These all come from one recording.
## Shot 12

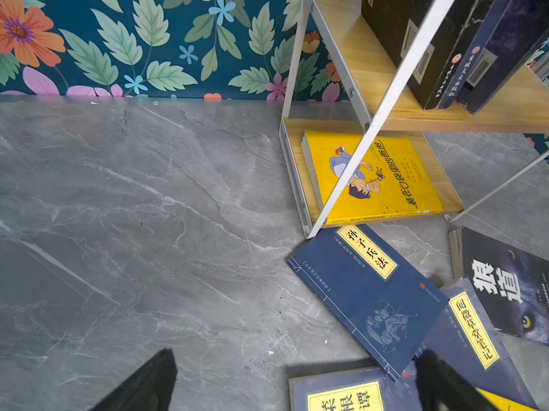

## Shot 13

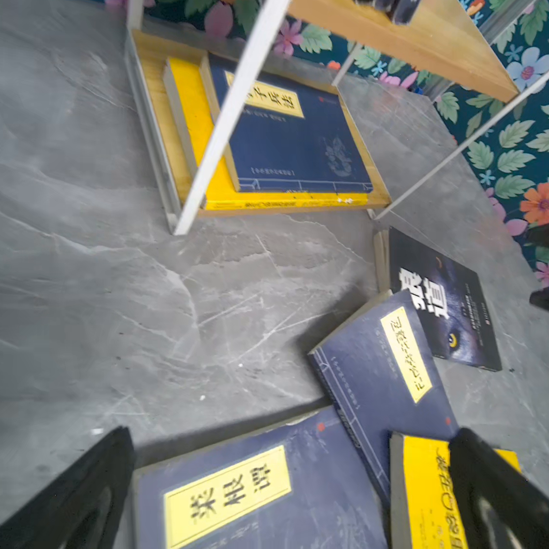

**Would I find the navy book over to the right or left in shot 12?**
Right

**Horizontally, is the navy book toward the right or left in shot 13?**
Right

